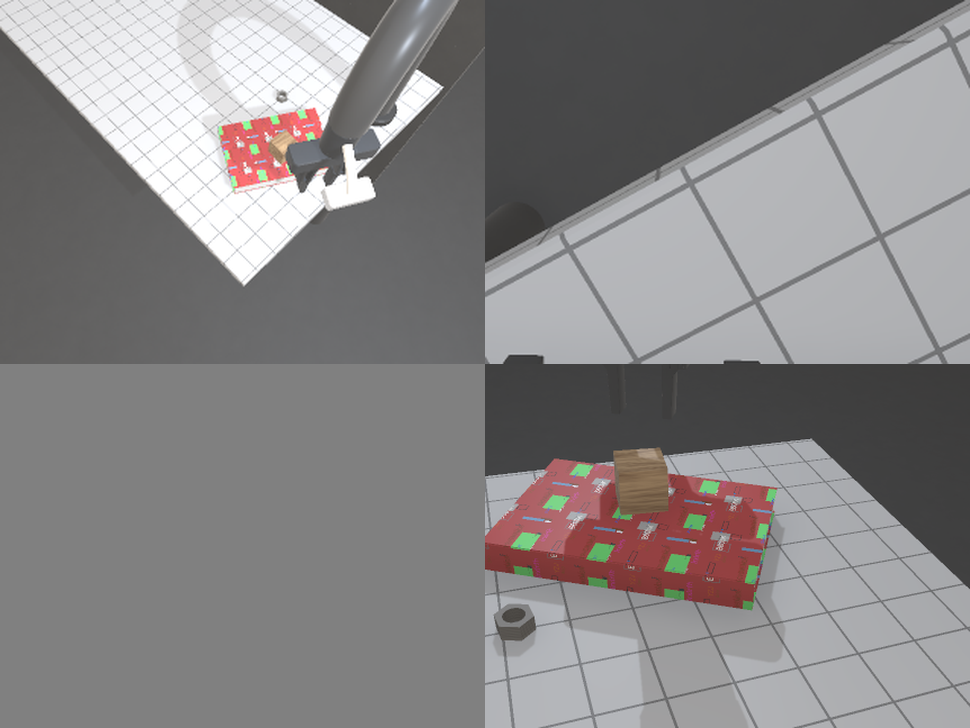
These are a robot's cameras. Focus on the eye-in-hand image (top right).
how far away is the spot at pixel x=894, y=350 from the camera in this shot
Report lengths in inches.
Depth: 8.9 in.

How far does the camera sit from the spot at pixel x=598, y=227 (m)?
I'd estimate 0.206 m.

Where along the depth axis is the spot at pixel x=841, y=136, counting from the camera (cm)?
It's 20.8 cm away.

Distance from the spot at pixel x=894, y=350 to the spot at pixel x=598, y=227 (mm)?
About 116 mm.

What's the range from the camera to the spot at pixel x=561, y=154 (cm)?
Around 89.0 cm.

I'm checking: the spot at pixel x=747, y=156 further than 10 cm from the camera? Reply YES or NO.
YES

